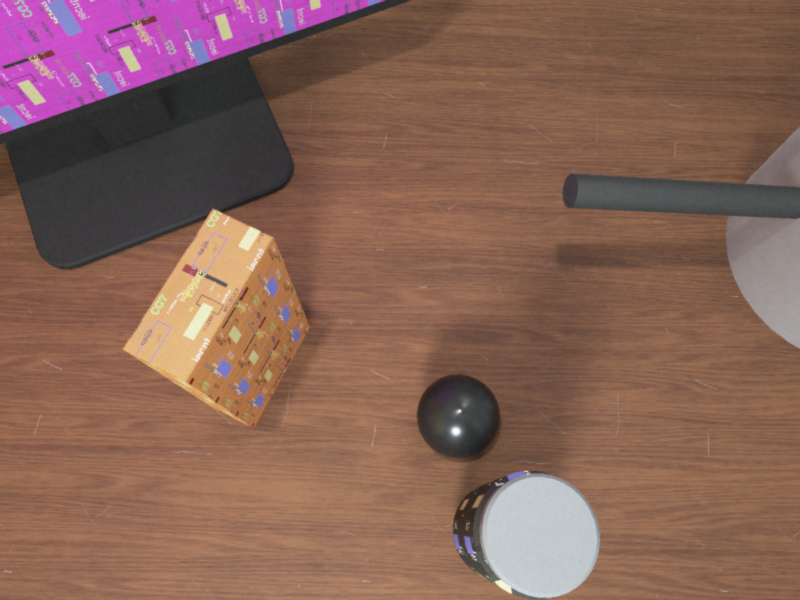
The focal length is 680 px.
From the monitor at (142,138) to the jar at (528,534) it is 45.1 cm.
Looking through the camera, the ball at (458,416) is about 46.2 cm away.
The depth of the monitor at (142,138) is 58.1 cm.
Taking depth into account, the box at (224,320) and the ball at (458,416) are 18.3 cm apart.
